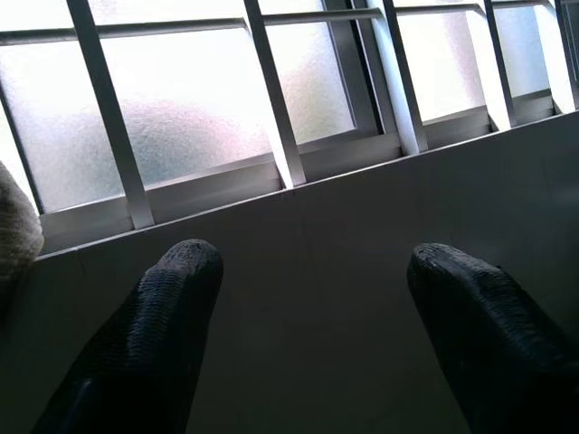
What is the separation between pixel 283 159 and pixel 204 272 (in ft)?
1.128

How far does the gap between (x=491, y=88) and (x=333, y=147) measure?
30.1 cm

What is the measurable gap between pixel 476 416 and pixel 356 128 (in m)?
0.485

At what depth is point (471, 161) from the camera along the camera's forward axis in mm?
464

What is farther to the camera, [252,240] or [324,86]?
[324,86]

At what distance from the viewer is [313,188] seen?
373mm

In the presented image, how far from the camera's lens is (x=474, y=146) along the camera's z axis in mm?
467

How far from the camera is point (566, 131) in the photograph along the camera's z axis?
546 mm

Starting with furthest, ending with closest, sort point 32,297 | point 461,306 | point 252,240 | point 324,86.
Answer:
1. point 324,86
2. point 252,240
3. point 32,297
4. point 461,306

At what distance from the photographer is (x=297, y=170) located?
42.1cm

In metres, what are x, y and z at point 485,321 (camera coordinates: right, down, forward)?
(0.035, 0.019, 0.067)

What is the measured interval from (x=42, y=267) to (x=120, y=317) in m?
0.256

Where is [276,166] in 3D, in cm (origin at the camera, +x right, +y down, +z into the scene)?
(-1.7, -6.1, 43.7)

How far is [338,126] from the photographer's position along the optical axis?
1.707 feet

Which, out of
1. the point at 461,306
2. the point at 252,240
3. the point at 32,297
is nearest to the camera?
the point at 461,306

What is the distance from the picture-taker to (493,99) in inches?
22.87

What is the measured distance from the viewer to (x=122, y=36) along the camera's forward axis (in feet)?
1.286

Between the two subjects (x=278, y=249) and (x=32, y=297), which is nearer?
(x=32, y=297)

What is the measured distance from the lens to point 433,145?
544 mm

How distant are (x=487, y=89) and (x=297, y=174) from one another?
38.4 cm

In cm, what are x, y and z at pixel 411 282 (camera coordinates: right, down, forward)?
(3.3, 1.8, 10.1)

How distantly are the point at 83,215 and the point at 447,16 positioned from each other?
0.604 m
